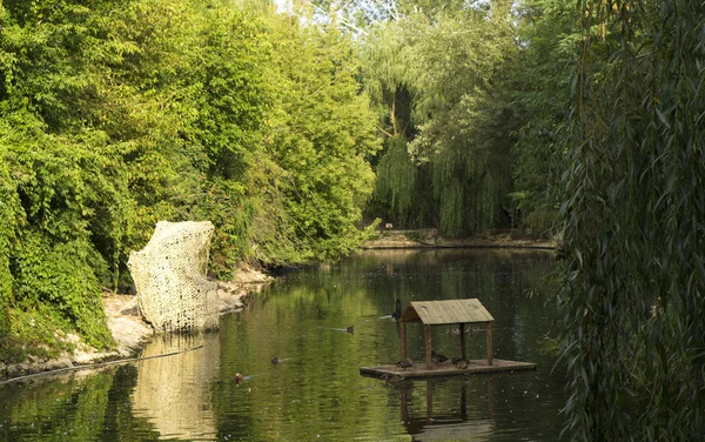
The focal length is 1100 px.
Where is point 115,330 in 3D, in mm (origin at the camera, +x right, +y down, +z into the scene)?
(-6217, 2885, 28812)

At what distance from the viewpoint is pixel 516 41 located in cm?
5897

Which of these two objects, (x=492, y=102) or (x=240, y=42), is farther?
(x=492, y=102)

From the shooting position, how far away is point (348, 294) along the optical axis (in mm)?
44219

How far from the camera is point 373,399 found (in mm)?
20828

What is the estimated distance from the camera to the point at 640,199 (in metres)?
9.02

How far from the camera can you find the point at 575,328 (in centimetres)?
923

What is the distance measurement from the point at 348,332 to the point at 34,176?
36.2ft

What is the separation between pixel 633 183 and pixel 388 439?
30.8 ft

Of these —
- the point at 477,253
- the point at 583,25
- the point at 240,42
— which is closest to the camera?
the point at 583,25

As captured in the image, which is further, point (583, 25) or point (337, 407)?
point (337, 407)

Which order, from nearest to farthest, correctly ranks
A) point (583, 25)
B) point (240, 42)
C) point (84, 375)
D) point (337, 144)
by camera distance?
point (583, 25)
point (84, 375)
point (240, 42)
point (337, 144)

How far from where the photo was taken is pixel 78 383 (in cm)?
2270

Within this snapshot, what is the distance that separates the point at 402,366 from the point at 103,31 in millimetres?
15363

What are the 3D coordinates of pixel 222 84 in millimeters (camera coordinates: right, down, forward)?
(-5047, -5321, 42656)

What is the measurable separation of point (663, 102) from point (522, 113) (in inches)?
1877

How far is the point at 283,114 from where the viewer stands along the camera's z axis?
5031 centimetres

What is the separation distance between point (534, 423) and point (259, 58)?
29.4 metres

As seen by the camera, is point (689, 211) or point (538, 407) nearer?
point (689, 211)

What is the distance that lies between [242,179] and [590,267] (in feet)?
125

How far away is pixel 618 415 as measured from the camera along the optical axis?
29.6 feet

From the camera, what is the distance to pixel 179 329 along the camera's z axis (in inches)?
1243

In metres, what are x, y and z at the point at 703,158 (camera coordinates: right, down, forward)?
(2.68, -0.48, 8.39)
